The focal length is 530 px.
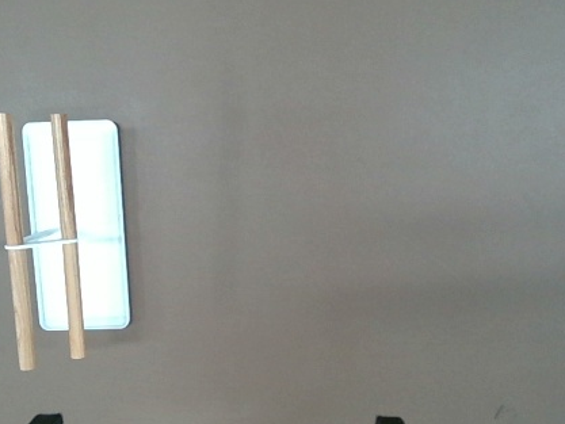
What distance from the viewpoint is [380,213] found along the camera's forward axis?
62.1cm

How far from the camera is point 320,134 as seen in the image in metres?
0.609

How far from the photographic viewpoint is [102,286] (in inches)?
23.64

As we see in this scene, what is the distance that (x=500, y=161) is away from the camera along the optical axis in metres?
0.625

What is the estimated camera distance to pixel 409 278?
0.629 meters

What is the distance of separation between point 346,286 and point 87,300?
30.6 centimetres

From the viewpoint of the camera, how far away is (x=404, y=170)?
619mm

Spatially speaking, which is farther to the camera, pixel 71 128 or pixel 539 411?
pixel 539 411

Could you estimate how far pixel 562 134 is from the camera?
0.627 meters

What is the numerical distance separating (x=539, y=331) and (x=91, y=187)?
0.560 m

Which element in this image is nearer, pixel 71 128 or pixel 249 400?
pixel 71 128

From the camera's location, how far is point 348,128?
61.1cm

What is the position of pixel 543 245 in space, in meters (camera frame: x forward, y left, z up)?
(0.636, -0.309, -0.041)

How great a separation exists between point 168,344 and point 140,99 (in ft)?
0.945

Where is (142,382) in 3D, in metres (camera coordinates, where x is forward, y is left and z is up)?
(0.618, 0.170, -0.208)

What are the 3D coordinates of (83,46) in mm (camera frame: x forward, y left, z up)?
(585, 222, 184)

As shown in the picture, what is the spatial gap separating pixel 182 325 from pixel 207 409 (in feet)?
0.365

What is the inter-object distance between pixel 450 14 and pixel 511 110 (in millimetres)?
128

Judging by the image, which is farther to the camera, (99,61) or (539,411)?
(539,411)

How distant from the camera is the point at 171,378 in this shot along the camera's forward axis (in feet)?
2.034

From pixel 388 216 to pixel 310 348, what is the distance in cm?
18.3
